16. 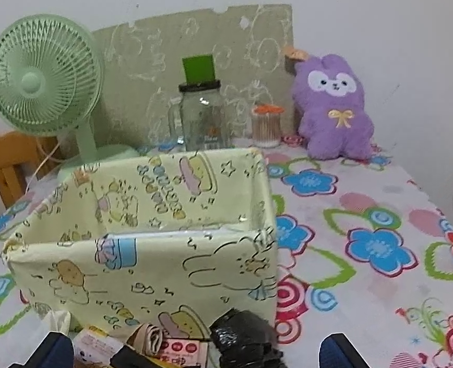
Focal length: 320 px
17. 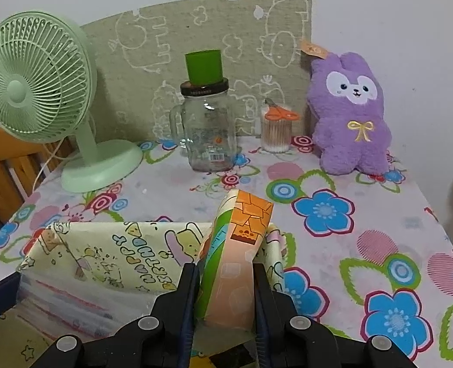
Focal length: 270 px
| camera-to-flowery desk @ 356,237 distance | 28.6 cm |
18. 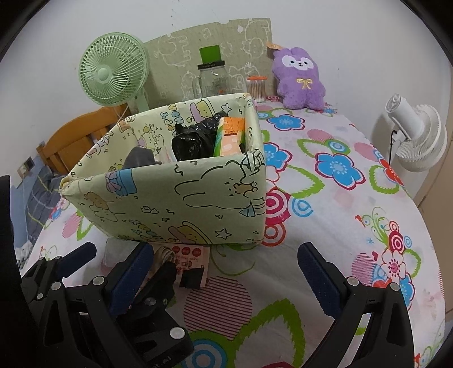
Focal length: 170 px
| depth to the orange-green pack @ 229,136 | 13.8 cm |
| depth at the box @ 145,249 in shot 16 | 18.0 cm |
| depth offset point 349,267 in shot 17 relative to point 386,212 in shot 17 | -6.4 cm |
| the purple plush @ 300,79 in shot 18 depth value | 34.4 cm |
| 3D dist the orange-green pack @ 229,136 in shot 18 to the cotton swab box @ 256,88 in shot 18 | 38.6 cm |
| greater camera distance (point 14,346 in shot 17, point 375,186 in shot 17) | Point 375,186 in shot 17 |
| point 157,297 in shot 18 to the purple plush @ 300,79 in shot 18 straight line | 49.5 cm |
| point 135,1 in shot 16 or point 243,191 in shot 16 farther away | Point 135,1 in shot 16 |
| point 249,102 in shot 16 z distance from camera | 66.0 cm |
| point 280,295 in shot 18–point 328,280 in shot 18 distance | 6.7 cm |
